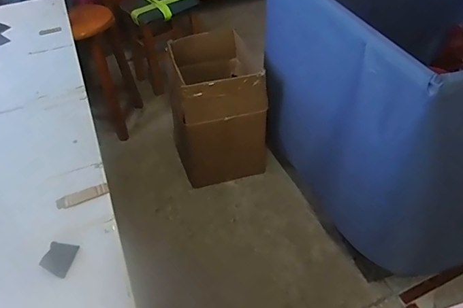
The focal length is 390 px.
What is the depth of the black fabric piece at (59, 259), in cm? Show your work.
Edges: (72, 244), (56, 276)
True size ~ 4.7 cm
Apparent size = sqrt((72 - 56)**2 + (276 - 244)**2) = 36 px
Depth = focal length * true size / apparent size = 390 * 4.7 / 36 = 50.9 cm
